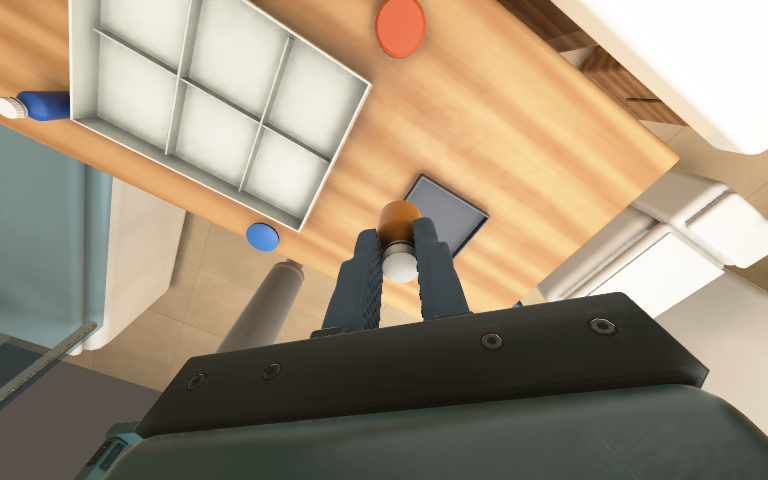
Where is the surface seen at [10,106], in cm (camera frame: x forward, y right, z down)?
(29.0, -40.3, -14.4)

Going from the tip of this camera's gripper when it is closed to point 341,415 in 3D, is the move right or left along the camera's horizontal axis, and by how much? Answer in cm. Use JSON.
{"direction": "left", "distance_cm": 1.6}

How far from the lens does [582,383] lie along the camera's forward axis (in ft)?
0.146

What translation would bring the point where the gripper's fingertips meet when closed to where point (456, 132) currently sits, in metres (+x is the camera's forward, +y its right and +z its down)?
(0.198, 0.087, -0.139)

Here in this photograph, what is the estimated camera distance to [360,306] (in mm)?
96

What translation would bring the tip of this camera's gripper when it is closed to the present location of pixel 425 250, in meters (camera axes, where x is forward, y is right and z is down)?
(-0.038, 0.010, 0.005)

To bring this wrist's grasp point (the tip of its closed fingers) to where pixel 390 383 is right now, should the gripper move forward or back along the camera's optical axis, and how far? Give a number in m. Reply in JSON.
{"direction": "back", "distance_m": 0.099}

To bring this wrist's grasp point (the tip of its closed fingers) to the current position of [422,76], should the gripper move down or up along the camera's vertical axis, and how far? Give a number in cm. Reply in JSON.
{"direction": "up", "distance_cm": 19.4}

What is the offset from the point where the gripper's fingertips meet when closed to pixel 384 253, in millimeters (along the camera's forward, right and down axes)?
(-11, -8, 8)

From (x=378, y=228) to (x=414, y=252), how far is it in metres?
0.034

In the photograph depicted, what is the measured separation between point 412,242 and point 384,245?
0.016 m

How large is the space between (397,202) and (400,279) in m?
0.058

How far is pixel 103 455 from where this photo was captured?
534 millimetres

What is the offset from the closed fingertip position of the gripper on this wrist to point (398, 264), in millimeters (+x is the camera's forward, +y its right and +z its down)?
(-15, -1, 13)

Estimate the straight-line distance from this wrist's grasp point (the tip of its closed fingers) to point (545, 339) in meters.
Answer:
0.104

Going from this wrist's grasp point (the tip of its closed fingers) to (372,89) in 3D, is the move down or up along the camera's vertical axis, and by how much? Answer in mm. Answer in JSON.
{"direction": "up", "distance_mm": 184}

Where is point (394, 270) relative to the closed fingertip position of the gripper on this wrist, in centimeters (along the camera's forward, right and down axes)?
(-1.3, -0.2, 1.6)

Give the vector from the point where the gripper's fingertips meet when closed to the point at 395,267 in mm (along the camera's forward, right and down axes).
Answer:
(-14, -2, 15)

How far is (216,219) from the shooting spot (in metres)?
0.429

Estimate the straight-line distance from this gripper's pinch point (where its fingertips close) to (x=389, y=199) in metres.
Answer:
0.255
